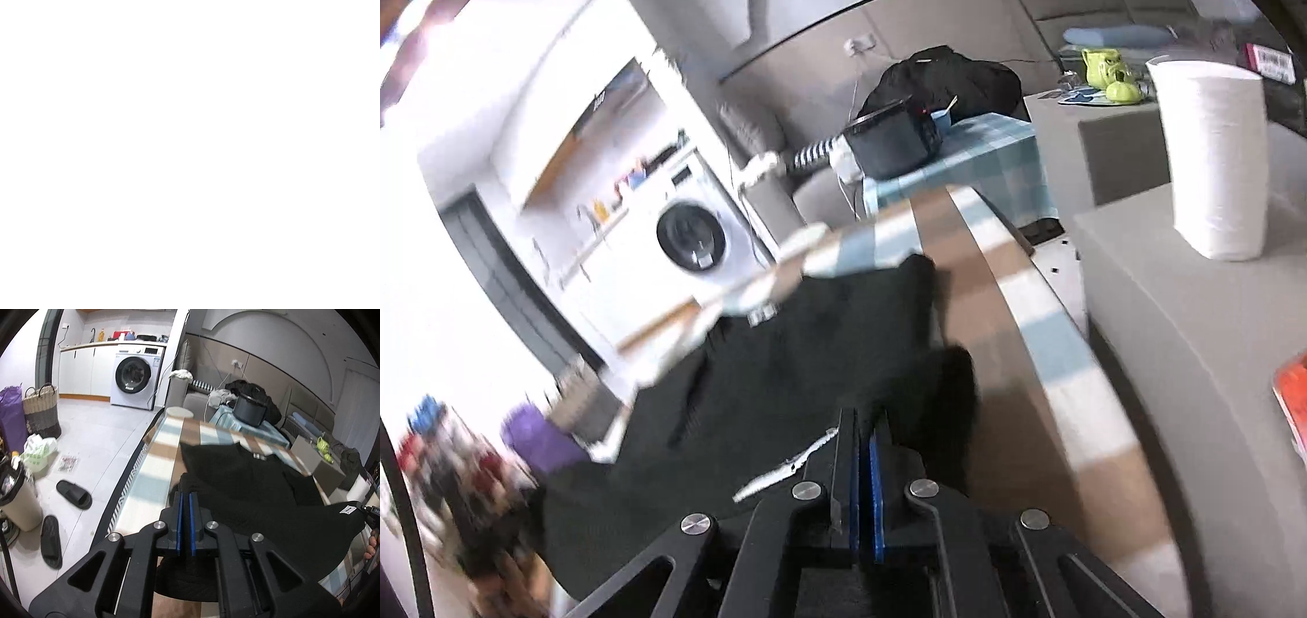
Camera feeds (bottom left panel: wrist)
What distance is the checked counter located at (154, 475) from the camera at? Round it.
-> 1 ft.
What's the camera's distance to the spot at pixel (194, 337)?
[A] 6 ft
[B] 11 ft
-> A
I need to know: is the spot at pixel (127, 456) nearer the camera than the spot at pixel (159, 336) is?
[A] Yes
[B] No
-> A
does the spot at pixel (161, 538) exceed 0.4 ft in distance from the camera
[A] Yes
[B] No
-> B
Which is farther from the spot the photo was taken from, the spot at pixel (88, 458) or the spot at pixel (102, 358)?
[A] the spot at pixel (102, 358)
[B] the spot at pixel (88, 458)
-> A
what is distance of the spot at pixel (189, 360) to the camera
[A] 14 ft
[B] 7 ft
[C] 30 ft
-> B
